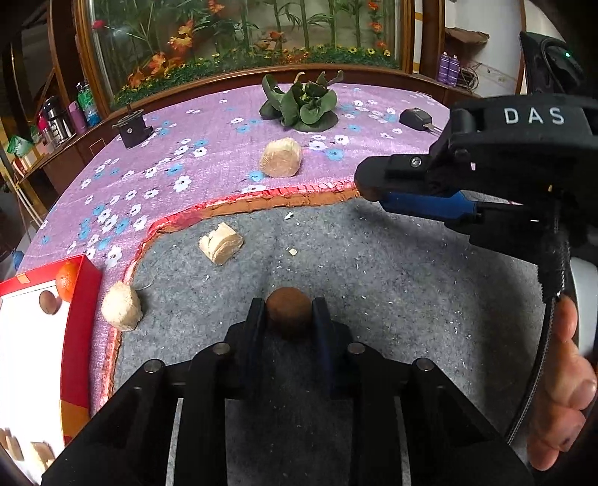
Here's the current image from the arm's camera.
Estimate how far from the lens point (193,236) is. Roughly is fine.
0.16 m.
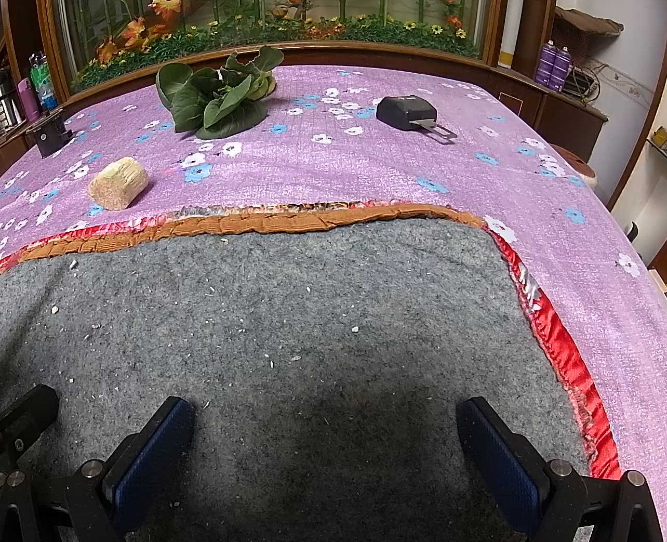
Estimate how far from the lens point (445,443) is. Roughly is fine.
0.10 m.
